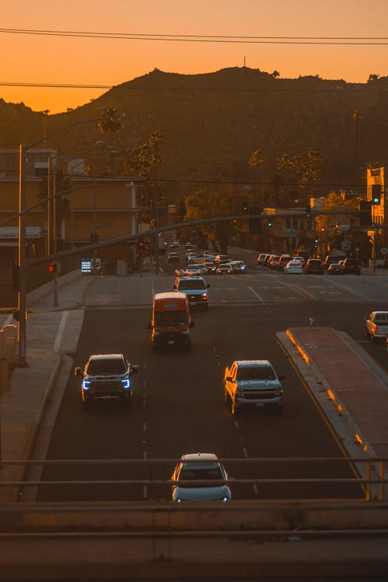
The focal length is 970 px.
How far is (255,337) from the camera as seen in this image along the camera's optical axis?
2188 inches

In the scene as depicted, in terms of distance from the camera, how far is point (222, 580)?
574 inches

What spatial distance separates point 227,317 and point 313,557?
1950 inches

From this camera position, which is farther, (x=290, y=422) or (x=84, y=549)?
(x=290, y=422)

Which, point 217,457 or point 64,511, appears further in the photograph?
point 217,457

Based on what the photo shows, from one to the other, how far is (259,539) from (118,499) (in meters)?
10.1

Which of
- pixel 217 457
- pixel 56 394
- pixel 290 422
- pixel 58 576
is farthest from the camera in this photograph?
pixel 56 394

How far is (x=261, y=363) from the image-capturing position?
38156 millimetres

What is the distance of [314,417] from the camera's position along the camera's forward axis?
35.7 m

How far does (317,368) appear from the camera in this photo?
44.8 m

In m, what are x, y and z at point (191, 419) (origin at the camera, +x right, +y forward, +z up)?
(-0.10, 35.78, -4.72)

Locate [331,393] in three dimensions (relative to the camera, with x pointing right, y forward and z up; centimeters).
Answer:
(546, 3856, -407)

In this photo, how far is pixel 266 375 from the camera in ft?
123

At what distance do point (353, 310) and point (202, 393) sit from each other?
2962cm

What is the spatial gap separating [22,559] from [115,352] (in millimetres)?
35870

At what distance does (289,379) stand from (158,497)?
19.2 m

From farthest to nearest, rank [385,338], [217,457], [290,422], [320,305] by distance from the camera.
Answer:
[320,305], [385,338], [290,422], [217,457]

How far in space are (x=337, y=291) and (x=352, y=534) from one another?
6474cm

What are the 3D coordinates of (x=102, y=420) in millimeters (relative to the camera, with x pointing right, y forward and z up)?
(-3437, 36375, -4859)

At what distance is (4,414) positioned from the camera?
1405 inches

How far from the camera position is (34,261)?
4216 centimetres

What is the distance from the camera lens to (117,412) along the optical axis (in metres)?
38.0

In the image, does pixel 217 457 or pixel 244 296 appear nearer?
pixel 217 457
